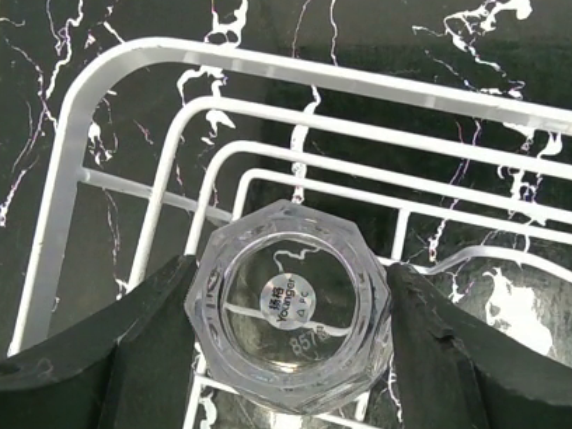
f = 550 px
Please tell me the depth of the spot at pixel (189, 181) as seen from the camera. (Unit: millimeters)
236 mm or so.
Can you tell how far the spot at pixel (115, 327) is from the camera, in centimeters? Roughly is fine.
Looks like 10 cm.
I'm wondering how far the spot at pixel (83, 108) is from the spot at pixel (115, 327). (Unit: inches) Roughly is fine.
Approximately 2 in.
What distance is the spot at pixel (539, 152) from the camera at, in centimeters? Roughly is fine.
Roughly 21 cm.
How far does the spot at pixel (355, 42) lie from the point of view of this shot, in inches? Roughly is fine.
Its depth is about 9 in.
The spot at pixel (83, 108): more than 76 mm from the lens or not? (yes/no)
yes
